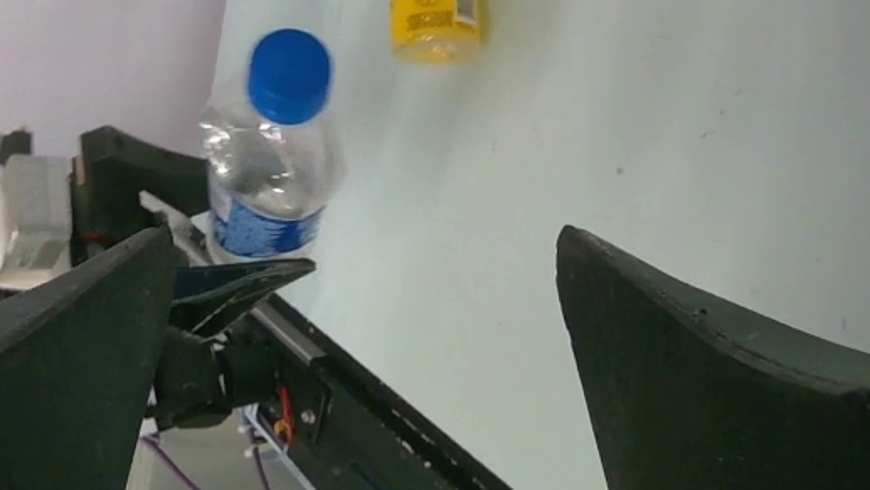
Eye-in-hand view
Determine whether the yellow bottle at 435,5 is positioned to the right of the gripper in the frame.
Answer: yes
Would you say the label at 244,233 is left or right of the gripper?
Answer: left
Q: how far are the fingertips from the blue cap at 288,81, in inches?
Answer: 3.6 inches
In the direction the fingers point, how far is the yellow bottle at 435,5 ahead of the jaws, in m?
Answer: 0.307 metres
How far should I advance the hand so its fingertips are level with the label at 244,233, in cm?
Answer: 9.6 centimetres
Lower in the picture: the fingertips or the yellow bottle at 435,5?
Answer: the fingertips
